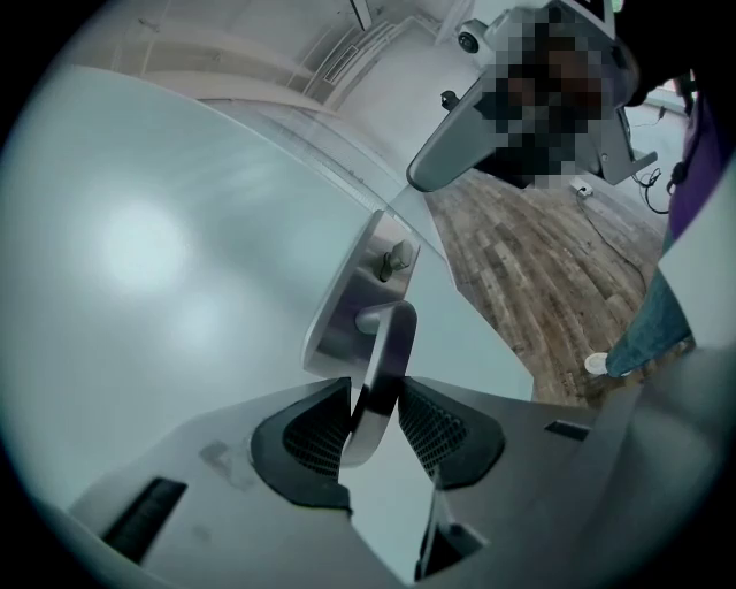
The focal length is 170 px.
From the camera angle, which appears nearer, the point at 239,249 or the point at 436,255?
the point at 239,249

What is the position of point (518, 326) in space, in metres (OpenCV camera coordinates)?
(0.838, 0.192, 0.805)

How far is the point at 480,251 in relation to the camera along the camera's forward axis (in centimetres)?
129.1

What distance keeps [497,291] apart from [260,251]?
1300 mm

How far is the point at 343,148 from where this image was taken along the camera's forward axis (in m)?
1.460

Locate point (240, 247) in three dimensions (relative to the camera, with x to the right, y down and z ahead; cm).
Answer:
(-35.0, -12.1, 39.9)

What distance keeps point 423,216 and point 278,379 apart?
83.44 inches

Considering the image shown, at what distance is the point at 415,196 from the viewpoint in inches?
95.43

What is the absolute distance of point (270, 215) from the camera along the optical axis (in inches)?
20.44

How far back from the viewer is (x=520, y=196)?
3.814ft

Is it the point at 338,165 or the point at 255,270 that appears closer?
the point at 255,270

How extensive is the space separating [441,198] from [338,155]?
170.3cm

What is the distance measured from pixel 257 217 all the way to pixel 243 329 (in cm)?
36.7

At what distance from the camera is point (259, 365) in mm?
313

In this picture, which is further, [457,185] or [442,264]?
[457,185]

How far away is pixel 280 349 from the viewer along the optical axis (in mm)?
360

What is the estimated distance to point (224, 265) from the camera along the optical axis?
1.156 ft
